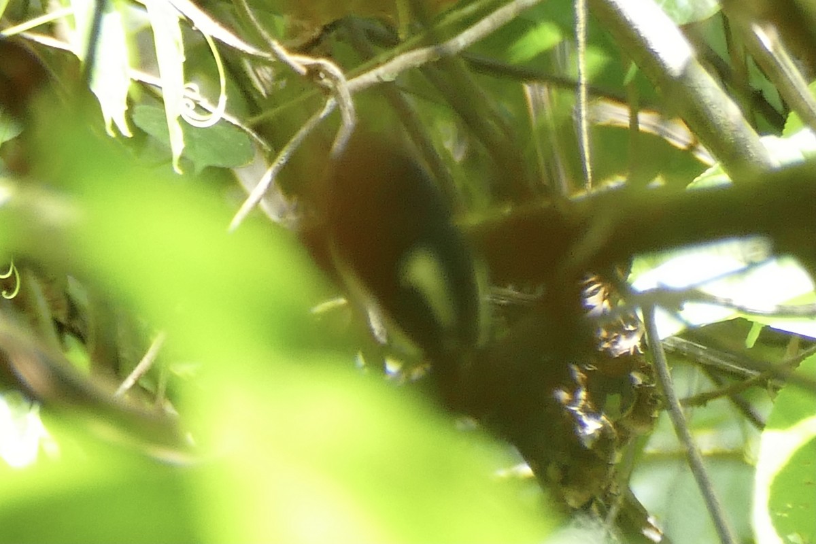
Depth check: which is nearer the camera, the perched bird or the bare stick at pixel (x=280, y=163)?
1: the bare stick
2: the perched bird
2

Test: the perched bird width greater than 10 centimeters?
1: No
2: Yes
1

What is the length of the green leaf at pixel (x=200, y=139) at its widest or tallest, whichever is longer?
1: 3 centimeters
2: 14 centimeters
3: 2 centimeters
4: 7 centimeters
4

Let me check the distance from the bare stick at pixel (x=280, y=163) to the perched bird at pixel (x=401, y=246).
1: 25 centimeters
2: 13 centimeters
2

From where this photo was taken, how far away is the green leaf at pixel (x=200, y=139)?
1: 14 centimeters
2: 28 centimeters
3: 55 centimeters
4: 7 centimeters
3

